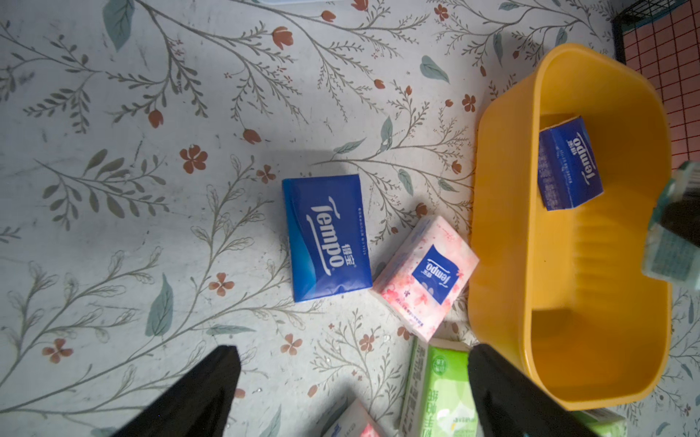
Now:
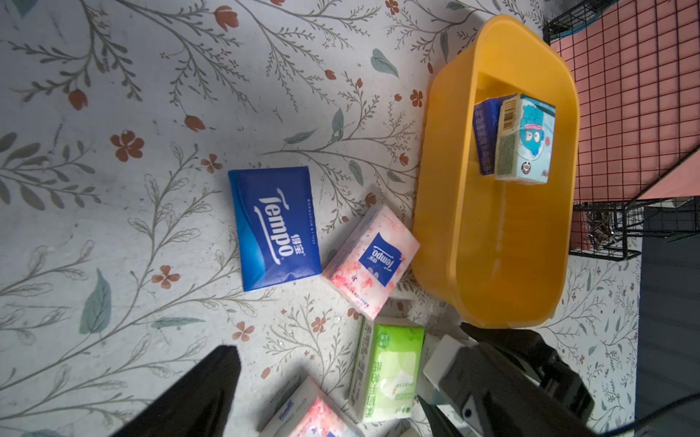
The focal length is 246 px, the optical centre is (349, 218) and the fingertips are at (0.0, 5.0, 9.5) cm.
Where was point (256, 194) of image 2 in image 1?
[308, 202]
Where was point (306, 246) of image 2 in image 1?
[356, 257]
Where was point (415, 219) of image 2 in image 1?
[471, 232]
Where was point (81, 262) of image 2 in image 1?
[150, 267]
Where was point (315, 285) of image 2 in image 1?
[363, 299]
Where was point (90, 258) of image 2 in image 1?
[158, 263]
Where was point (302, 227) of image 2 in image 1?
[353, 237]
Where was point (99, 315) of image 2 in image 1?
[162, 318]
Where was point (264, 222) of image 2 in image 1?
[316, 231]
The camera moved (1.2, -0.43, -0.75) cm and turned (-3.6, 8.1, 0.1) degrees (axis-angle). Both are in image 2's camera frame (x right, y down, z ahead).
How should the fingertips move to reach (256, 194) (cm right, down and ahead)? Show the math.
Match in image 1: (308, 202)
Lens distortion: small
Without the rotation = (308, 202) rotated by (3.6, -8.1, -0.1) degrees = (271, 186)
Shift in x = 271 - 256 = 15 px
Pixels from centre = 271 - 349 = -78 px
Depth = (focal length × move right - pixels from centre × move ahead) / shift = (246 × 1.2 - (-78) × (-0.75)) / 15 = (295.2 - 58.5) / 15 = 236.7 / 15 = 15.8 cm
Right of the camera = (x - centre x) × depth / focal length = (256 - 349) × 15.8 / 246 = -6.0 cm
Down from the camera = (y - centre y) × depth / focal length = (194 - 218) × 15.8 / 246 = -1.5 cm
Offset = (right, down, depth) - fingertips = (-6.0, -1.5, 15.8) - (0.0, 5.0, 9.5) = (-6.0, -6.5, 6.3) cm
Would the fingertips close on that exact spot? no
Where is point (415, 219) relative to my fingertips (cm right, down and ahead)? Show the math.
Match in image 1: (471, 232)
Lens distortion: small
Without the rotation = (471, 232) rotated by (3.6, -8.1, -0.1) degrees = (430, 216)
Shift in x = 430 - 415 = 15 px
Pixels from centre = 430 - 349 = 81 px
Depth = (focal length × move right - pixels from centre × move ahead) / shift = (246 × 1.2 - 81 × (-0.75)) / 15 = (295.2 - (-60.75)) / 15 = 355.95 / 15 = 23.7 cm
Right of the camera = (x - centre x) × depth / focal length = (415 - 349) × 23.7 / 246 = 6.4 cm
Down from the camera = (y - centre y) × depth / focal length = (219 - 218) × 23.7 / 246 = 0.1 cm
Offset = (right, down, depth) - fingertips = (6.4, 0.1, 23.7) - (0.0, 5.0, 9.5) = (6.4, -4.9, 14.2) cm
Would the fingertips close on that exact spot? no
